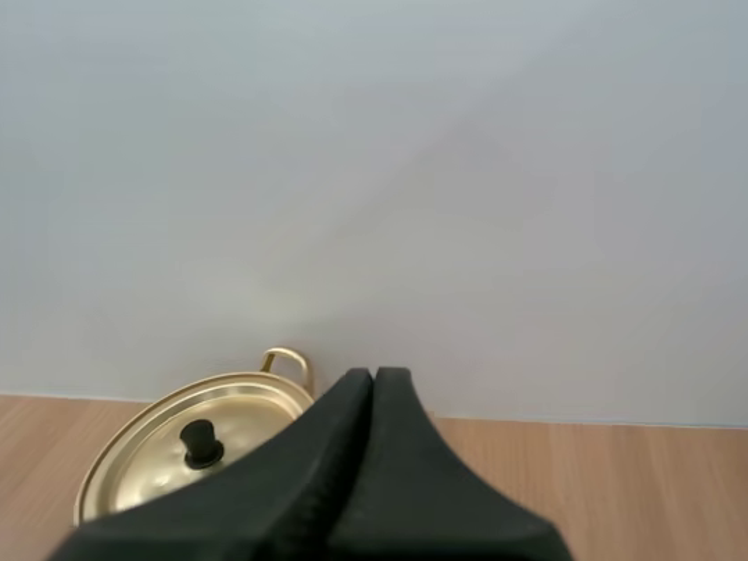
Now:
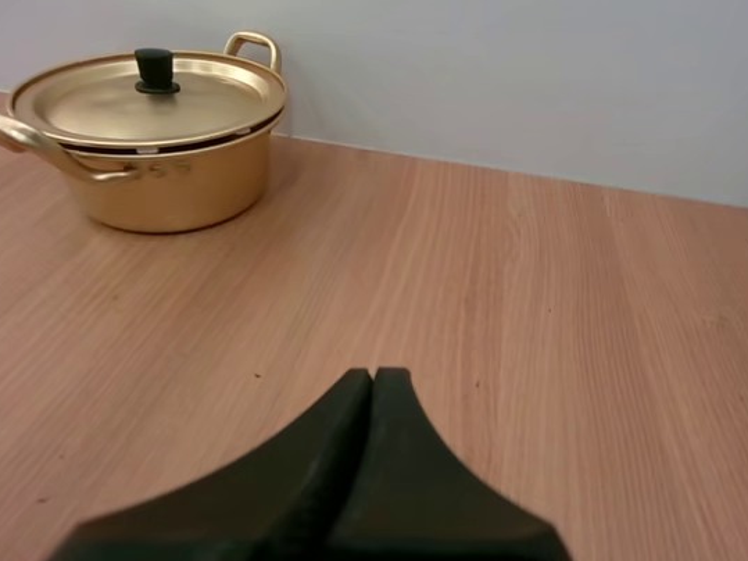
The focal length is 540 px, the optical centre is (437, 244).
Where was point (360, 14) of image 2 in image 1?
[378, 314]
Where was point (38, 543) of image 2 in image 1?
out of view
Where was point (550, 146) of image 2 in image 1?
[584, 394]
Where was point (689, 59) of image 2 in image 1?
[709, 314]
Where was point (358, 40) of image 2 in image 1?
[381, 333]
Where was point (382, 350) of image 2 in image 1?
out of view
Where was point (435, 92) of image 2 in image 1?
[461, 364]
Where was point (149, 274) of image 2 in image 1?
out of view
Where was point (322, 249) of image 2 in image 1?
out of view
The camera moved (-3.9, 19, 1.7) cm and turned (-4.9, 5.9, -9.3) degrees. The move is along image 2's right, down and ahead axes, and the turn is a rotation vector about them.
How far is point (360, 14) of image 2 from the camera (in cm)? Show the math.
Same point in image 1: (378, 314)
Lens distortion: small
Corrected for the turn = (378, 314) rotated by (4.9, -5.9, 9.3) degrees = (315, 253)
Shift in y = 253 - 14 = 239 px
Pixels from centre = 253 - 244 = 9 px
Depth = (focal length * move down - pixels from centre * move ahead) / shift = (540 * 19 - 9 * 1.7) / 239 = (10260 - 15.3) / 239 = 10244.7 / 239 = 42.9 cm
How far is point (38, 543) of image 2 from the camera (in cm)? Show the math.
Same point in image 1: out of view, so can't triangulate
Depth by eye ≈ 19.6 cm
